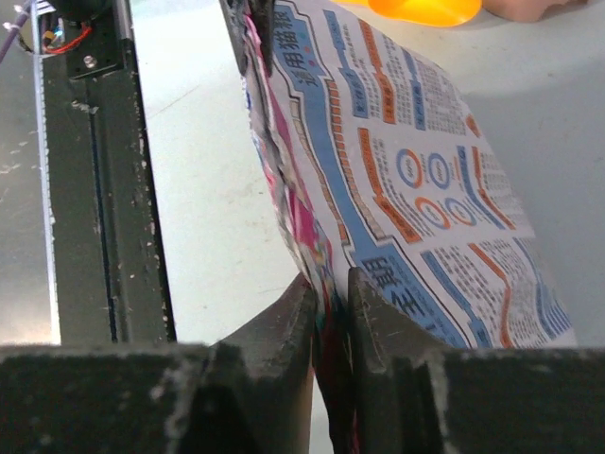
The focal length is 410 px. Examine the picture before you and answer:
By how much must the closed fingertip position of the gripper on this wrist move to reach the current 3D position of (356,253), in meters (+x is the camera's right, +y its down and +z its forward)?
(0.012, -0.008, 0.016)

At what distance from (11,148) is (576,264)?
64.7 centimetres

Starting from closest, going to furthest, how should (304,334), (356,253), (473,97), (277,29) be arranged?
(304,334) < (356,253) < (277,29) < (473,97)

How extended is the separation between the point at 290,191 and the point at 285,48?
0.093 metres

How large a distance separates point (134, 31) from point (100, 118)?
0.123 metres

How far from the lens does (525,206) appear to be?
1.281ft

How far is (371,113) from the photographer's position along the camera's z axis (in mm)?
217

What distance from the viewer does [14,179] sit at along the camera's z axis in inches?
19.99

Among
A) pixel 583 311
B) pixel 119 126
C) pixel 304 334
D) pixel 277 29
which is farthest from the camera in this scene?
pixel 119 126

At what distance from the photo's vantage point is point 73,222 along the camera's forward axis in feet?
1.573

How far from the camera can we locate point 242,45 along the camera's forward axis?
0.155 metres

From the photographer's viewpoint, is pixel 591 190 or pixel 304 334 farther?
pixel 591 190

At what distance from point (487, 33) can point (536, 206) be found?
0.205 metres

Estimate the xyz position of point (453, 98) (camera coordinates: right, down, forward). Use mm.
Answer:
(109, -92, 285)

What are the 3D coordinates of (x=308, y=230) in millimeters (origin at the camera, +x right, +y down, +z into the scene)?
(2, 1, 134)

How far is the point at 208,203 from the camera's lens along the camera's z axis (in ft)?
1.501

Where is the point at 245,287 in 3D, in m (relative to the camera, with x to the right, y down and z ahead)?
(-0.058, 0.062, 0.429)

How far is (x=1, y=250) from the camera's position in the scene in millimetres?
489

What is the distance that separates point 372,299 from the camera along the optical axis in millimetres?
108

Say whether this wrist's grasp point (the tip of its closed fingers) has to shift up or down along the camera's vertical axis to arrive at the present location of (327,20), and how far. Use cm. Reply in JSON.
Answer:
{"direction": "up", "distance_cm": 13.2}

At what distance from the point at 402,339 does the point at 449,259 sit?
0.126m

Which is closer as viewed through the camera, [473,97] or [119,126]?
[473,97]

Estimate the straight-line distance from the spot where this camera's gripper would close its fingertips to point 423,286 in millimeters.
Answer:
49

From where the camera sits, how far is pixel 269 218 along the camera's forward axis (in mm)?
440

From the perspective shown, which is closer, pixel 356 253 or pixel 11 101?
pixel 356 253

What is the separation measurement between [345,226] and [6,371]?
0.142 m

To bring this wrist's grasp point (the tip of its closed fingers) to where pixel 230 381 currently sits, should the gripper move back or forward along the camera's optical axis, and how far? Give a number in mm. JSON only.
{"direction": "back", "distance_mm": 107}
